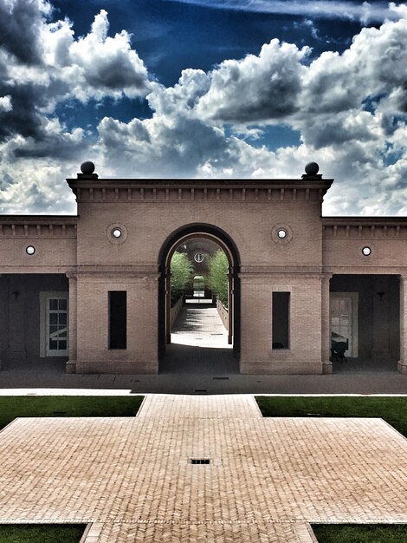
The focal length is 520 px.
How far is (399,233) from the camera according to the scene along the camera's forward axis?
71.4 feet

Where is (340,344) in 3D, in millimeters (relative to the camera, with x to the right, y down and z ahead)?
(6455, 3441, 24266)

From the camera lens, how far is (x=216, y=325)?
4025 centimetres

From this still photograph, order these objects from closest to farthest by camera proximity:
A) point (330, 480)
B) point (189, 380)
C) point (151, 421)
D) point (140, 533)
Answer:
point (140, 533) → point (330, 480) → point (151, 421) → point (189, 380)

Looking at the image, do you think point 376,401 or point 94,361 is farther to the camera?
point 94,361

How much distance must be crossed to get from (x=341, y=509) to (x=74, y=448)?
665 centimetres

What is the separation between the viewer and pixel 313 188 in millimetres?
21156

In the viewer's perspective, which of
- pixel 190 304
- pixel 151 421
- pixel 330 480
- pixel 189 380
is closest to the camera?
pixel 330 480

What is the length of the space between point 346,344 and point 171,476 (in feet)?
52.0

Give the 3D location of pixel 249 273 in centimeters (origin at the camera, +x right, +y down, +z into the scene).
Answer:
(191, 9, 2128)

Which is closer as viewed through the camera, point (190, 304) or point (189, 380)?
point (189, 380)

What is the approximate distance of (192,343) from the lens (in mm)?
29625

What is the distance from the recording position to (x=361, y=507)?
31.4ft

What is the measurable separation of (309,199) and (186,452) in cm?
1243

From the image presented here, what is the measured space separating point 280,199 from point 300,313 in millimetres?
4763

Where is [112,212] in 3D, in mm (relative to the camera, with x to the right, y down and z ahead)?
(-3768, -2446, 21281)

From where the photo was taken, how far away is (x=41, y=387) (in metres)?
19.1

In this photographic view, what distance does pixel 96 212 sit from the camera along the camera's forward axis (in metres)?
21.3

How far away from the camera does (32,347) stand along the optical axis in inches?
976

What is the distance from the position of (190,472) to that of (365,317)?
1587cm

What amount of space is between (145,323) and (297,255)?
6.88m

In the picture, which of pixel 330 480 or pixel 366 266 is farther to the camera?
pixel 366 266

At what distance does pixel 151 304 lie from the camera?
21.2 metres
